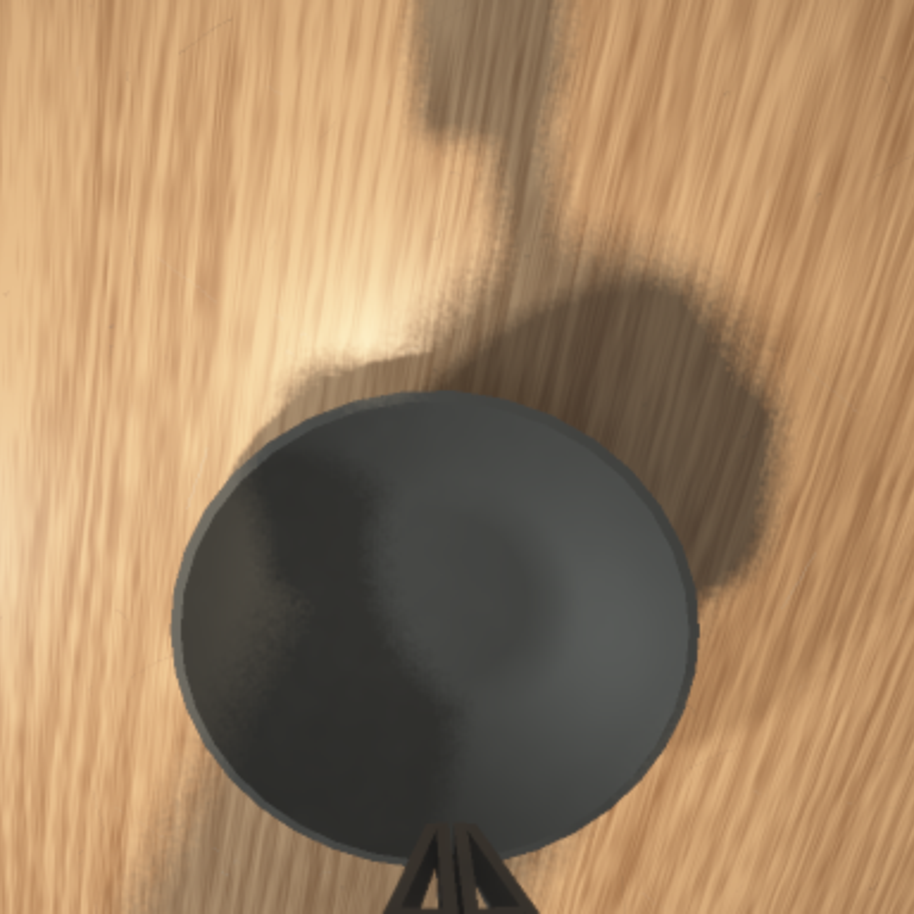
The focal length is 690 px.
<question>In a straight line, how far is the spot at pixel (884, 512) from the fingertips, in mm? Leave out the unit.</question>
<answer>184</answer>
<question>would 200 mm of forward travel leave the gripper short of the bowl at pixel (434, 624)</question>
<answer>no</answer>
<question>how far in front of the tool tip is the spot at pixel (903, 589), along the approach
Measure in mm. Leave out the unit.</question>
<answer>105</answer>
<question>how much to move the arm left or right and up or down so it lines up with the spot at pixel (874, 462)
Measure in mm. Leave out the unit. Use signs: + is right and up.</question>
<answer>(142, 48)</answer>
